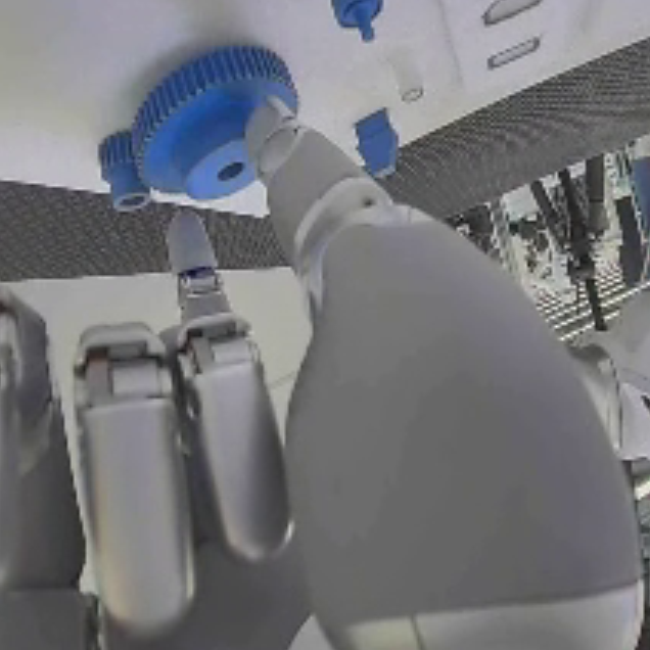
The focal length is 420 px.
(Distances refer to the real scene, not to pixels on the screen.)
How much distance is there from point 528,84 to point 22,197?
0.912 ft

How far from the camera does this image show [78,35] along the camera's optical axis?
0.09 m

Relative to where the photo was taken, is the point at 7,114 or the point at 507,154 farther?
the point at 507,154

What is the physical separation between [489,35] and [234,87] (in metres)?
0.10

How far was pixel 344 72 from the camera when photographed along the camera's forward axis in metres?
0.16

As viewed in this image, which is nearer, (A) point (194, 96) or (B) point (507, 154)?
(A) point (194, 96)

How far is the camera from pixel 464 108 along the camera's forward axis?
0.23 meters

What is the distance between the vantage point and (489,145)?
0.32m

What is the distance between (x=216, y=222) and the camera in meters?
0.28

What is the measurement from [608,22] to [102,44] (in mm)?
219

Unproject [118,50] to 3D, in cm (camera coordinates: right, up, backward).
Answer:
(-6.0, 6.3, -10.1)

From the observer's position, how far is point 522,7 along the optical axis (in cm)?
12.6

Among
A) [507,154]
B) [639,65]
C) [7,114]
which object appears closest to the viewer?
[7,114]

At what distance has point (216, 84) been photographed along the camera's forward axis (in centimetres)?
11.6

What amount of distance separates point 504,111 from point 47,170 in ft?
0.90

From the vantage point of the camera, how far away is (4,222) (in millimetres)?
174

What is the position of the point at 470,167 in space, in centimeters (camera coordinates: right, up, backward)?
(14.3, 12.2, -37.9)

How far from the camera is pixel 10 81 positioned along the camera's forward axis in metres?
0.09

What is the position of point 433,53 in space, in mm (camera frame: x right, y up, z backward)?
(47, 91, -157)

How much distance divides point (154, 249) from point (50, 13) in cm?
25.0

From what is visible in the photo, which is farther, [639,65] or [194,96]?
[639,65]

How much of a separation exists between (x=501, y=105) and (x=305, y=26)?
0.18 m

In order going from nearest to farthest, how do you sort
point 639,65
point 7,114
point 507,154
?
1. point 7,114
2. point 639,65
3. point 507,154
